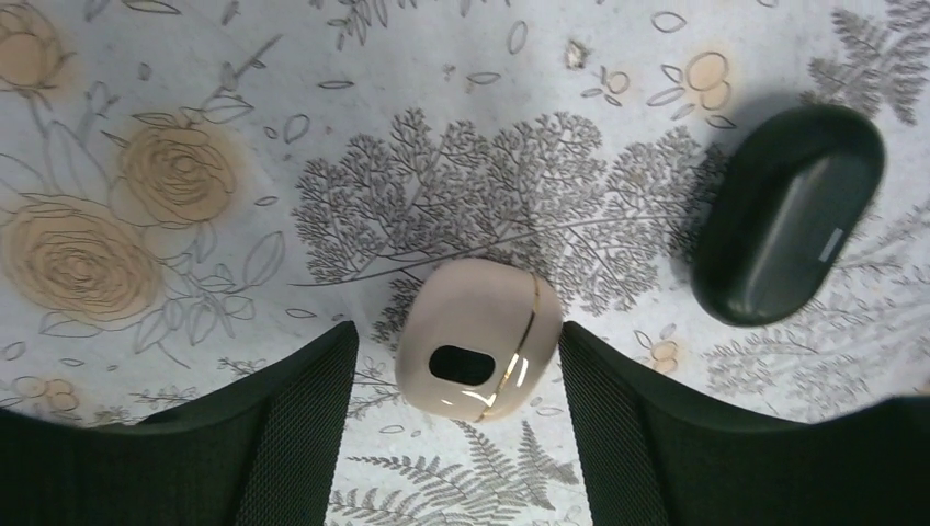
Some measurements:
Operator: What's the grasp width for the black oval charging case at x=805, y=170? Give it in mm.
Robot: 36 mm.
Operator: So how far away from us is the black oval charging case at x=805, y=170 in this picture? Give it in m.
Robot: 0.118 m.
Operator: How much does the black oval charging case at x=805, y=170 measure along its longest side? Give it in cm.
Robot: 6.4 cm.
